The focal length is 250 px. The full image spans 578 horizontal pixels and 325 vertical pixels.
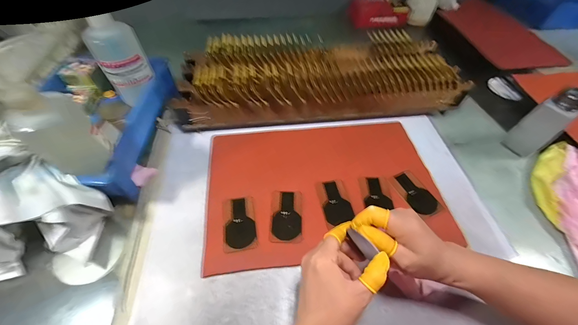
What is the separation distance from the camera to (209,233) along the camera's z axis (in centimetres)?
37.1

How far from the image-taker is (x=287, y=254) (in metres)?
0.353

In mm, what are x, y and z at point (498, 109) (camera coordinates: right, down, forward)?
(521, -133, 614)

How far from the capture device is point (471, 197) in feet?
1.387

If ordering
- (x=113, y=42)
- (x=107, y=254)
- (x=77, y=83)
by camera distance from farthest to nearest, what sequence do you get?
(x=77, y=83) → (x=113, y=42) → (x=107, y=254)

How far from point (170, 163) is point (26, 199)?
18.9 centimetres

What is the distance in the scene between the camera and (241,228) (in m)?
0.374

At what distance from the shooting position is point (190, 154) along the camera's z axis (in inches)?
18.31

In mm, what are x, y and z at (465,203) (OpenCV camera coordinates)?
(300, 69, 419)

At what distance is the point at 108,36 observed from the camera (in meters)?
0.402

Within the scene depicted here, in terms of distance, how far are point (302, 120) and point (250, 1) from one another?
111.1 cm

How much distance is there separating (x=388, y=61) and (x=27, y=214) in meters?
0.627

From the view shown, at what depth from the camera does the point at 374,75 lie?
46.5 cm

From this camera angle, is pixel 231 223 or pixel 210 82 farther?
pixel 210 82

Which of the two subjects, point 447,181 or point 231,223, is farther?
point 447,181

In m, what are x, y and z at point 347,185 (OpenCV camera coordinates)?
(0.099, 0.040, 0.418)

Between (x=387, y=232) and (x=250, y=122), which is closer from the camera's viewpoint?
(x=387, y=232)

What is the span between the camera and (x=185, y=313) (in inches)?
12.14

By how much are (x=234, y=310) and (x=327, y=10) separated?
130.4 centimetres

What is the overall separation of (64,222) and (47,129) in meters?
0.127

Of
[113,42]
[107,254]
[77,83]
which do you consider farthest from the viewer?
[77,83]

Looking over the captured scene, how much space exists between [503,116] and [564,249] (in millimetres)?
360

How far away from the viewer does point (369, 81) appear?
47.4 cm
